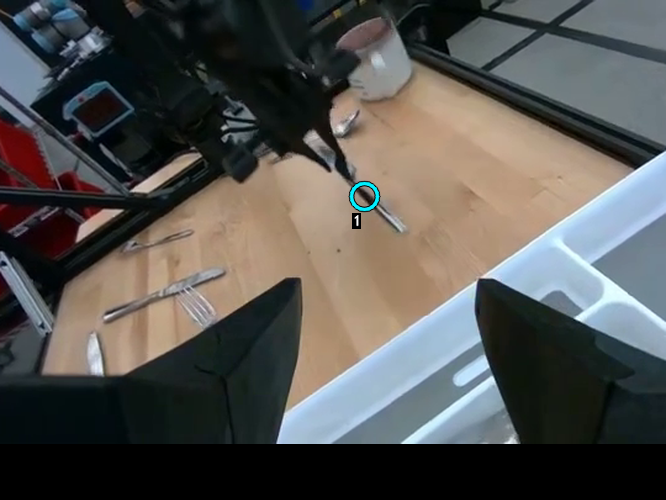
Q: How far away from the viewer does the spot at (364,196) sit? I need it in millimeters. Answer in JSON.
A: {"estimate_mm": 487}
